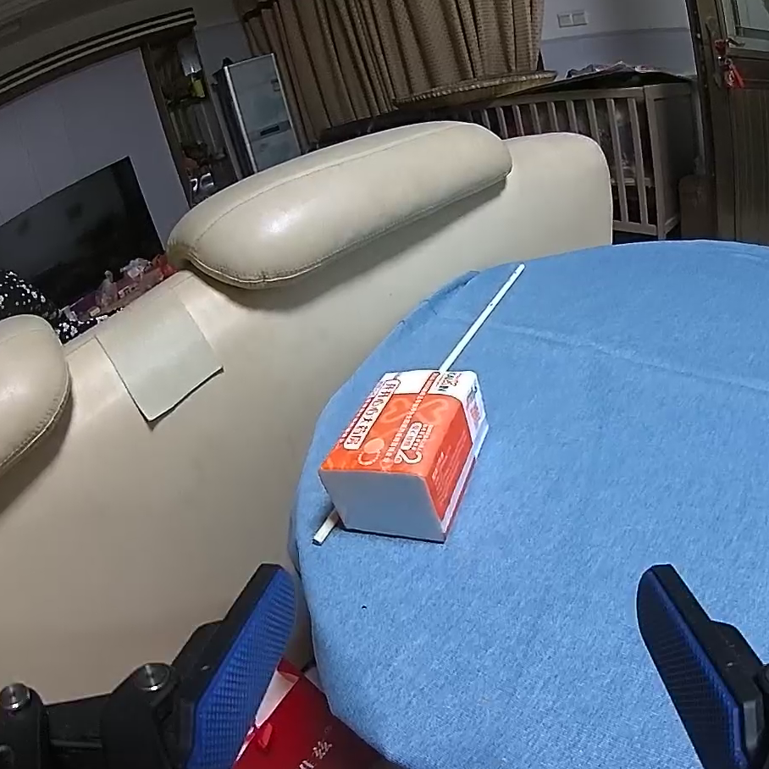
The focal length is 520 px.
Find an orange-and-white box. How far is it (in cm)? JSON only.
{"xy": [400, 469], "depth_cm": 37.0}
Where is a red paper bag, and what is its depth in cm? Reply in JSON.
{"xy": [301, 753], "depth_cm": 63.5}
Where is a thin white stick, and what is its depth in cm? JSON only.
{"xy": [512, 279], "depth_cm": 79.1}
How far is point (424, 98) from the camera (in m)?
2.339
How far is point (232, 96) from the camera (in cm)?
330.3
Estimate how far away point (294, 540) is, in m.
0.466
